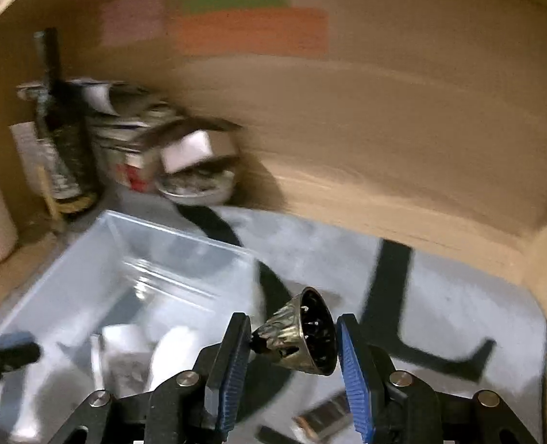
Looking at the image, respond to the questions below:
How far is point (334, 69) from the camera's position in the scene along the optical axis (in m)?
0.311

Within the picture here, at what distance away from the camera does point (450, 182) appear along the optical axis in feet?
1.055

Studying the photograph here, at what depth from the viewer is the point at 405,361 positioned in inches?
8.77

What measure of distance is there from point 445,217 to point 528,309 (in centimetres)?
16.5

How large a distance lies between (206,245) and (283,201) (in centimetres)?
21.8

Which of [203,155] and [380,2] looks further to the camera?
[203,155]

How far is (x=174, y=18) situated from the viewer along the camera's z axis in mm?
338

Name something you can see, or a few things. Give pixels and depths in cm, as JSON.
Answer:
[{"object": "dark rectangular lighter", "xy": [322, 416], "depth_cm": 17.9}, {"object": "small brass bell", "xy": [301, 338], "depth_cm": 9.8}]

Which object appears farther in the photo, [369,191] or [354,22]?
[369,191]

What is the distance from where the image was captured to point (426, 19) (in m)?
0.234

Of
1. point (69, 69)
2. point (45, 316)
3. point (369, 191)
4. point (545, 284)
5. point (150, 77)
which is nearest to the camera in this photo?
point (45, 316)

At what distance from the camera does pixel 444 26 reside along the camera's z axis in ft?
0.751

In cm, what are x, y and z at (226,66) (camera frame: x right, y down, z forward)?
(-6.4, -20.9, 35.7)

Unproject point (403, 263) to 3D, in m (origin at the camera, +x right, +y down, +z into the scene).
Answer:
(0.147, 0.045, 0.313)

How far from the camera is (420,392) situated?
0.202ft

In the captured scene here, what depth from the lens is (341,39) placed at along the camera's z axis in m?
0.288

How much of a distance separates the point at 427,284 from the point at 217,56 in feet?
1.261

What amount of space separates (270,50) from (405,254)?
29.6 cm
